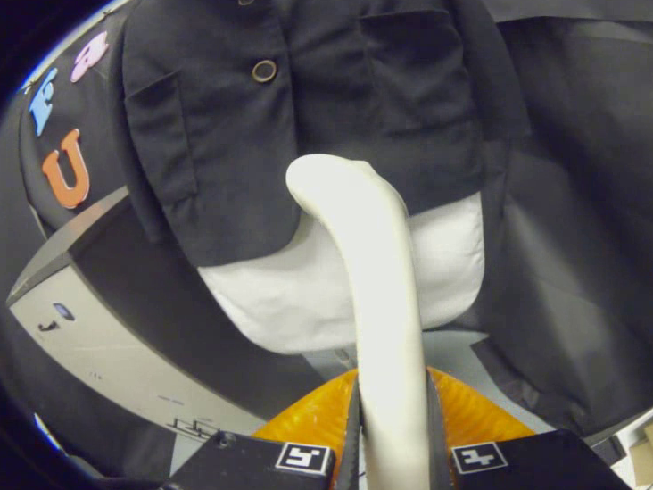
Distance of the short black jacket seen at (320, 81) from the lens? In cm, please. 19.7 cm.
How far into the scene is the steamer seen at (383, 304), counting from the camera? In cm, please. 12.1 cm.
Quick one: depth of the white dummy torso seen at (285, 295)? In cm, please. 30.3 cm.
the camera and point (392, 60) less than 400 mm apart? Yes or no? Yes.
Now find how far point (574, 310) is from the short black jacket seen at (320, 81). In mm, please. 783 mm.
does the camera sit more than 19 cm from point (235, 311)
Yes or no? Yes.
